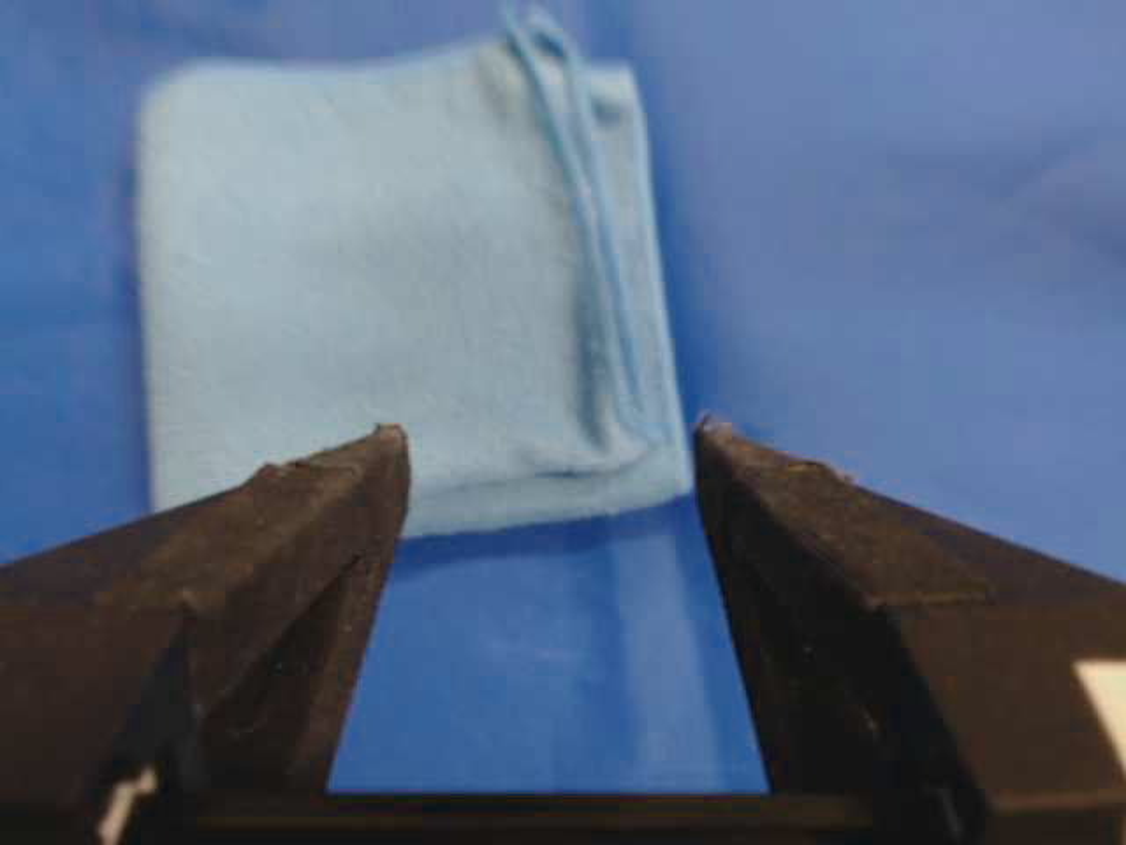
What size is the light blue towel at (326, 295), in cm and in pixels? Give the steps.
True span ≈ 13.8 cm
Edge pixels: (145, 320), (656, 252)
Span in the image = √((656 − 145)² + (320 − 252)²) = 516 px
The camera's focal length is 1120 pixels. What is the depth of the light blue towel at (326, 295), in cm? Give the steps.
Distance = focal length × true span ÷ span in the image = 1120 × 13.8 ÷ 516 = 30.0 cm
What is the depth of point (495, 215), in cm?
30.3
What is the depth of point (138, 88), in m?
0.339
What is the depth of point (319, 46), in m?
0.342
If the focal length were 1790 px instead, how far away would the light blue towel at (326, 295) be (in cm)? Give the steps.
Distance = focal length × true span ÷ span in the image = 1790 × 13.8 ÷ 516 = 47.9 cm
